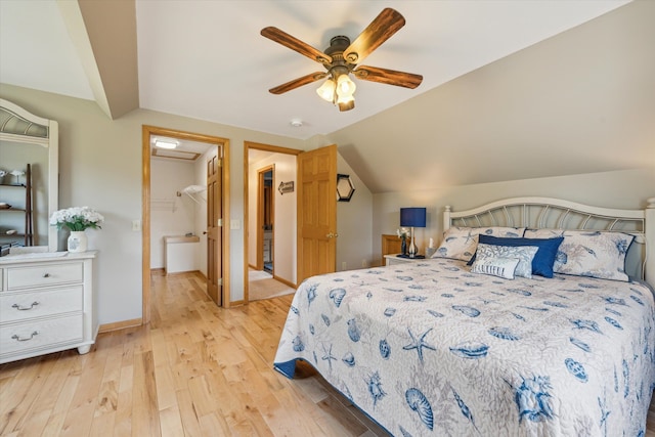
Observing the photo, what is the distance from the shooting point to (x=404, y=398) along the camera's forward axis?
121cm

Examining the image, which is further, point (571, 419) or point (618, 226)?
point (618, 226)

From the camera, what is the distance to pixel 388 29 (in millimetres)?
1367

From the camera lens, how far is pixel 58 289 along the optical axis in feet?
7.22

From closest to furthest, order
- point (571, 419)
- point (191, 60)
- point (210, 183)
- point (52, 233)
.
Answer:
point (571, 419), point (191, 60), point (52, 233), point (210, 183)

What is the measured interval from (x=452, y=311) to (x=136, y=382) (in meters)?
2.18

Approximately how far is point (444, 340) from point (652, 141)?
2455 mm

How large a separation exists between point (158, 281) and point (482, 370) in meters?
5.20

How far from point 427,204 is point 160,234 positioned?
17.6 feet

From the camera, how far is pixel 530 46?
1881 mm

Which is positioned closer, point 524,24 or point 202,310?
point 524,24

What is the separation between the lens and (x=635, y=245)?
2.21 meters

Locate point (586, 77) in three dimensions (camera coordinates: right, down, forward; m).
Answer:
(1.84, -1.00, 1.92)

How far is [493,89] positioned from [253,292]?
3854mm

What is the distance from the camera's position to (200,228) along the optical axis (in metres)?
5.66

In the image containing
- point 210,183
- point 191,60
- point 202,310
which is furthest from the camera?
point 210,183

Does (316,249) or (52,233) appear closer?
(52,233)

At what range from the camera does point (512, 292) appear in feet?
5.56

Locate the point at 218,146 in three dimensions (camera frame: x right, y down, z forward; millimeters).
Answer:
(-1493, -981, 3697)

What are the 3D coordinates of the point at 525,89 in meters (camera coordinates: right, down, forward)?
(1.59, -1.04, 2.17)

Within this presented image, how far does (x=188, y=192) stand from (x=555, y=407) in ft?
19.8

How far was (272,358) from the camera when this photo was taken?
2.26m

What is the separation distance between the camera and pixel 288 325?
202 cm
